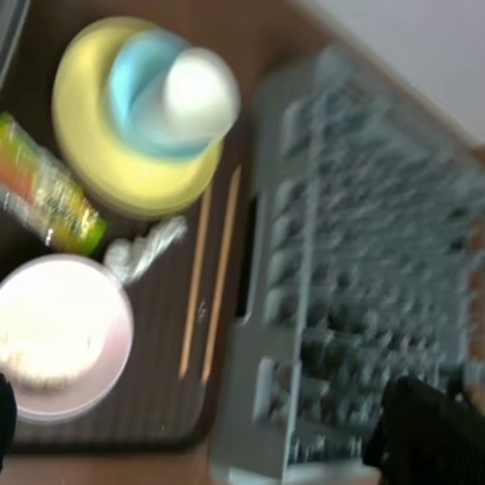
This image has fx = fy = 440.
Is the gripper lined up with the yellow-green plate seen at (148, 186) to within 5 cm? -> No
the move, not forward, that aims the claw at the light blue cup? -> The offset is 5.1 cm left and 4.8 cm up.
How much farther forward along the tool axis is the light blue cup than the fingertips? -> The light blue cup: 38.0 cm.
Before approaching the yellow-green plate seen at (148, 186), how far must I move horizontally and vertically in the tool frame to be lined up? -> The sideways and vertical offset from the gripper's axis to the yellow-green plate seen at (148, 186) is 5.0 cm left and 7.0 cm down.
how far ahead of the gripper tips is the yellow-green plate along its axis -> About 34.8 cm.
